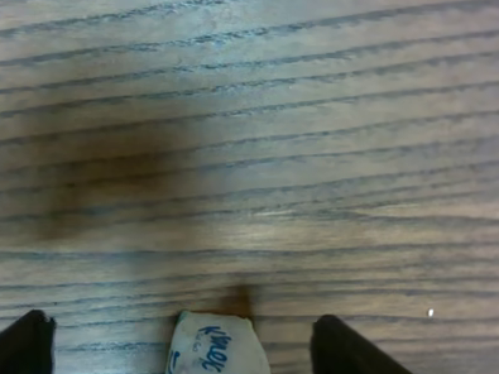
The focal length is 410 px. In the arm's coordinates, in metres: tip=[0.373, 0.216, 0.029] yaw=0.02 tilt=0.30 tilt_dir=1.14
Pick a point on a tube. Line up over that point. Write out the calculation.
Tube: pixel (215, 365)
Going straight down, the gripper lands at: (177, 278)
Gap right in the picture ~ 0.007 m
Gap up in the picture ~ -0.009 m
Picture right, in the arm's axes = (cos(yaw), sin(yaw)) = (cos(0.02), sin(0.02)) = (1.000, 0.020)
Picture up, in the arm's axes = (-sin(yaw), cos(yaw)) = (-0.020, 1.000)
Move = gap right * picture right + gap up * picture up = 0.007 * (1.000, 0.020) + (-0.009) * (-0.020, 1.000) = (0.007, -0.009) m
Target = tip + move = (0.373, 0.216) + (0.007, -0.009) = (0.380, 0.207) m
Length of the move = sqrt(0.007**2 + (-0.009)**2) = 0.011 m
Lined up before the move (within 0.02 m)? 0.011 < 0.02, so yes
